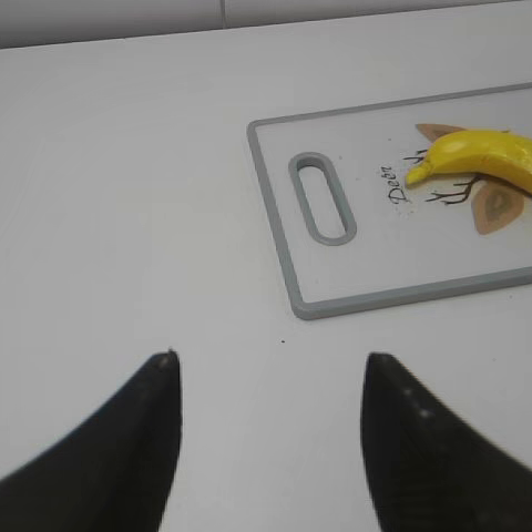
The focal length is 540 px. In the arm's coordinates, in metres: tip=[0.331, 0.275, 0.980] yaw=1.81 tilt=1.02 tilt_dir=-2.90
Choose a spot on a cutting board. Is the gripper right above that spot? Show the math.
Cutting board: pixel (365, 243)
Where the gripper would land: below the image
Gap right in the image ~ 0.078 m
Gap up in the image ~ 0.222 m
Image right, in the arm's axes = (cos(yaw), sin(yaw)) = (cos(1.81), sin(1.81)) = (-0.237, 0.972)
Image up, in the arm's axes = (-sin(yaw), cos(yaw)) = (-0.972, -0.237)
Move = gap right * image right + gap up * image up = 0.078 * (-0.237, 0.972) + 0.222 * (-0.972, -0.237) = (-0.234, 0.023) m
Target = tip + move = (0.331, 0.275) + (-0.234, 0.023) = (0.097, 0.298) m
Distance to move = sqrt((-0.234)**2 + 0.023**2) = 0.235 m
Lined up (within 0.02 m)? 0.235 >= 0.02, so no
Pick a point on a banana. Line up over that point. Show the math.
Banana: pixel (510, 157)
Where the gripper would land: below the image
Gap right in the image ~ 0.197 m
Gap up in the image ~ 0.286 m
Image right, in the arm's axes = (cos(yaw), sin(yaw)) = (cos(1.81), sin(1.81)) = (-0.237, 0.972)
Image up, in the arm's axes = (-sin(yaw), cos(yaw)) = (-0.972, -0.237)
Move = gap right * image right + gap up * image up = 0.197 * (-0.237, 0.972) + 0.286 * (-0.972, -0.237) = (-0.325, 0.124) m
Target = tip + move = (0.331, 0.275) + (-0.325, 0.124) = (0.006, 0.399) m
Distance to move = sqrt((-0.325)**2 + 0.124**2) = 0.348 m
Lined up already (within 0.02 m)? 0.348 >= 0.02, so no
